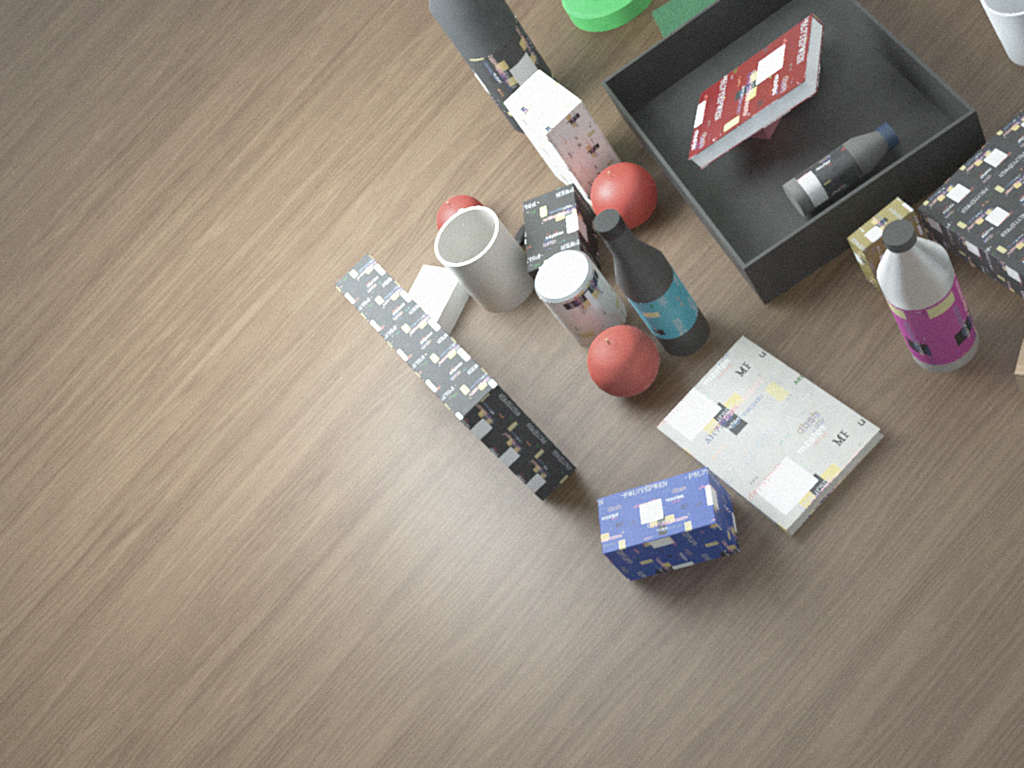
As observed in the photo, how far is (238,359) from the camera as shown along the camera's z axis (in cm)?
193.9

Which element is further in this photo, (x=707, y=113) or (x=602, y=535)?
(x=707, y=113)

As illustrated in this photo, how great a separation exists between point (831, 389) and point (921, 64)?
1.288 feet

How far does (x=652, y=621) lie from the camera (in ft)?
4.653

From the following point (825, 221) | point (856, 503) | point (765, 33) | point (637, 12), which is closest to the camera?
point (856, 503)

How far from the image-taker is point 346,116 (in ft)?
6.927

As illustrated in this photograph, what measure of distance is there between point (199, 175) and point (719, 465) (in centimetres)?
114.2

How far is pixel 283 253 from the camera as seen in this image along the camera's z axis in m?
2.013

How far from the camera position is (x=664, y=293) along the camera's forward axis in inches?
58.35

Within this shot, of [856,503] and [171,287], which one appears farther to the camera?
[171,287]

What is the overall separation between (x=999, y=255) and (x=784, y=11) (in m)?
0.551

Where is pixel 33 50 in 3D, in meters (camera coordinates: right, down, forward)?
(-0.958, -0.668, 2.707)

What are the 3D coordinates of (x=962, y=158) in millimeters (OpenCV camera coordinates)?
(502, -251, 1507)

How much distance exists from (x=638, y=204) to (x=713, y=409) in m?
0.303

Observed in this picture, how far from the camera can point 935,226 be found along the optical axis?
1.454 meters

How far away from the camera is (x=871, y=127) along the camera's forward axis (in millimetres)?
1611

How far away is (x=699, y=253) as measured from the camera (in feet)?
5.382
